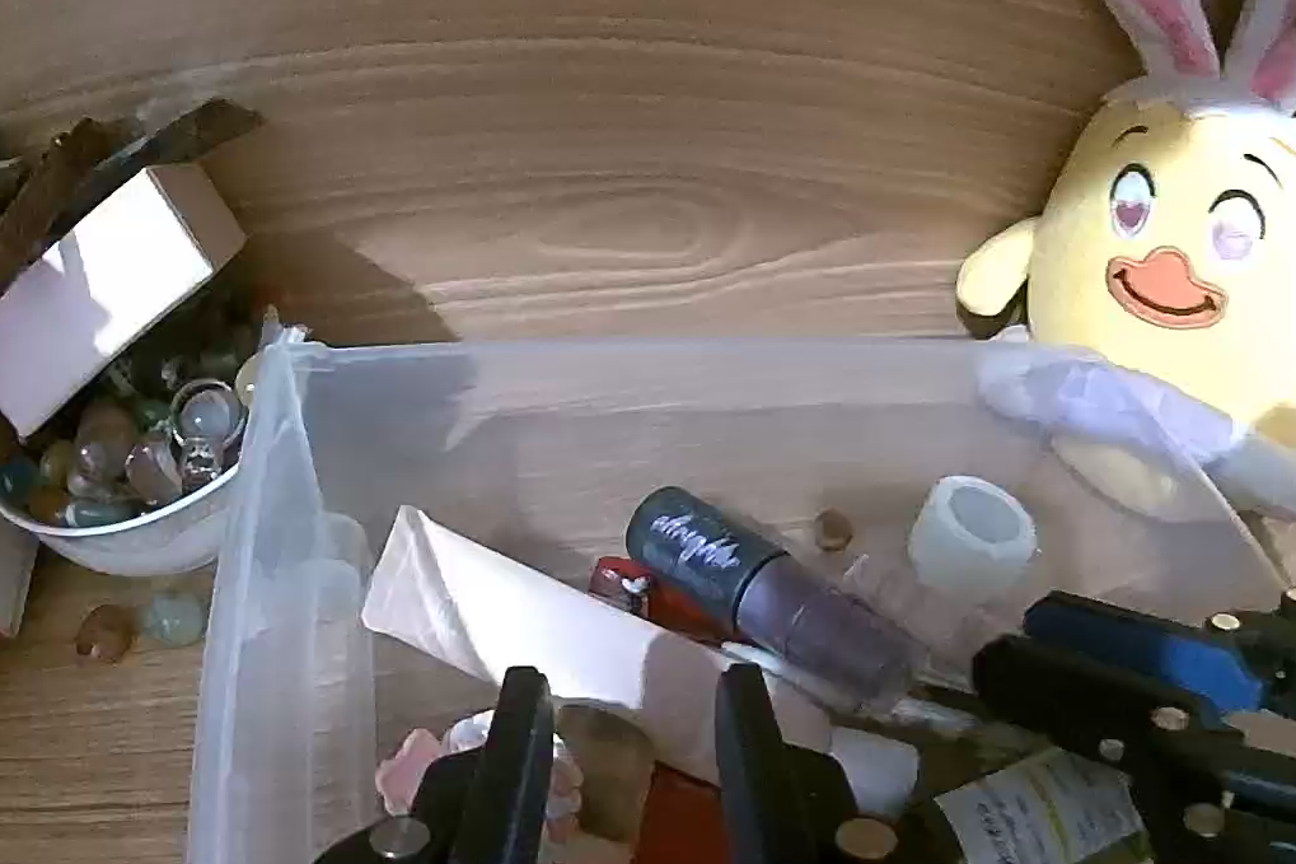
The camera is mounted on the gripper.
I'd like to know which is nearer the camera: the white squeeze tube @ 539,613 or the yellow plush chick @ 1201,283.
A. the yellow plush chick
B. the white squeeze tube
B
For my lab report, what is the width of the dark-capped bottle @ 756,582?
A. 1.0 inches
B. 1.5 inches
A
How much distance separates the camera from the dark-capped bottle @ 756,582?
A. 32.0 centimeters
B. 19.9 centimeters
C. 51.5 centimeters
B
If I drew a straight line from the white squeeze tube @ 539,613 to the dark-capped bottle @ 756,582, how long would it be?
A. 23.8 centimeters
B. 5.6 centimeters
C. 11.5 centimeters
B
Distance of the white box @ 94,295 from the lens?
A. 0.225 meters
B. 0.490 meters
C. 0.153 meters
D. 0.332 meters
C
